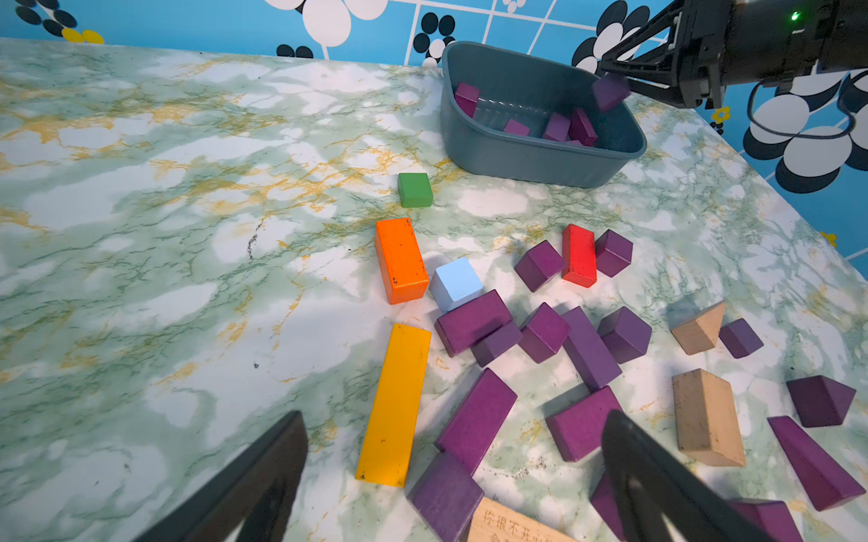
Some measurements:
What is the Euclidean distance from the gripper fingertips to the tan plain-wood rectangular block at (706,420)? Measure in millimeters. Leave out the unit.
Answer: 254
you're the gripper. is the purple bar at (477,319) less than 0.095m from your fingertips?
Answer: no
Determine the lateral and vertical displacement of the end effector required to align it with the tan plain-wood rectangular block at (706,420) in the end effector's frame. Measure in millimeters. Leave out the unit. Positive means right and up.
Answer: [199, -126]
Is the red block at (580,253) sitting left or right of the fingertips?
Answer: right
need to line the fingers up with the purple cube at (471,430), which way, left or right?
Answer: right
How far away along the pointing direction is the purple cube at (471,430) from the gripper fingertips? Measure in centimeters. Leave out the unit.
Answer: 6.9
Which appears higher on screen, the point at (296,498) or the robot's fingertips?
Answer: the robot's fingertips
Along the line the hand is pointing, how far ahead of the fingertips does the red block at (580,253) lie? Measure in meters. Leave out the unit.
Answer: 0.217
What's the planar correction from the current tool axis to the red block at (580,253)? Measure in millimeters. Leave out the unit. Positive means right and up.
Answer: [135, -52]
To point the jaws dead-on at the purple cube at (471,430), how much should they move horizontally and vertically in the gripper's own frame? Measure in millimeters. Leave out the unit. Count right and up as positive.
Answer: [15, -102]
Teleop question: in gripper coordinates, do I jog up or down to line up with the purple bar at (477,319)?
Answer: down
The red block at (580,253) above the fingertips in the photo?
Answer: yes
